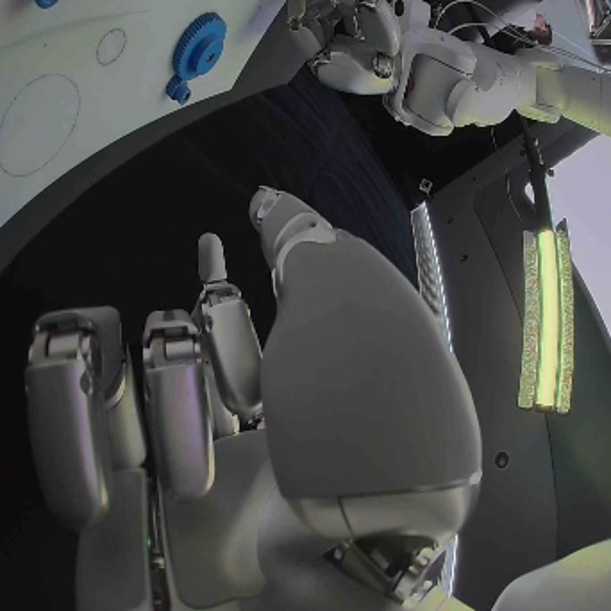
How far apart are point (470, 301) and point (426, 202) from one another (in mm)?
1298

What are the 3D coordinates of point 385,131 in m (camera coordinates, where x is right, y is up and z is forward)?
(0.868, 1.441, 2.210)

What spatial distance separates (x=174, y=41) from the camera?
138 mm

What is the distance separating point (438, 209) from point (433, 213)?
0.069 m

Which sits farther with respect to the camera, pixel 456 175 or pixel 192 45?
pixel 456 175

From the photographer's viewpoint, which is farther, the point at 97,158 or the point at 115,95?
the point at 97,158

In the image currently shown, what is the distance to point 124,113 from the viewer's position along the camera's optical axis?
151mm

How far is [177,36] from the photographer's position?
13.6 cm

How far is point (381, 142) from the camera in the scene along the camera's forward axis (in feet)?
7.506

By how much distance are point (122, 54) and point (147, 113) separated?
0.094 meters

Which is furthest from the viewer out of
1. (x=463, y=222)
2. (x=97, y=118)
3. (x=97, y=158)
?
(x=463, y=222)

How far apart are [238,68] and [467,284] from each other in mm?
1920

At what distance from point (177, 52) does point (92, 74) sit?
8.8 cm

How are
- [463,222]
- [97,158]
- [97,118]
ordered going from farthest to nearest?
[463,222]
[97,158]
[97,118]

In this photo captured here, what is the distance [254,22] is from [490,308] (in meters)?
1.821

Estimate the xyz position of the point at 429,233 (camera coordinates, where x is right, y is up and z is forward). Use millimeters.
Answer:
(1274, 569, 2250)

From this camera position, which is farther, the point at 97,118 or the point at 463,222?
the point at 463,222

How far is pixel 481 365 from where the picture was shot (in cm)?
132.4

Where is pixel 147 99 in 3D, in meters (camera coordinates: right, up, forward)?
(-0.152, 0.162, 0.168)

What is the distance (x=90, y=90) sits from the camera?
0.318 ft

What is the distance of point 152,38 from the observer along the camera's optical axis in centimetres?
11.4

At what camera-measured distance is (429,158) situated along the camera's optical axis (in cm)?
220.8

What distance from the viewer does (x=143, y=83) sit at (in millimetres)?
146
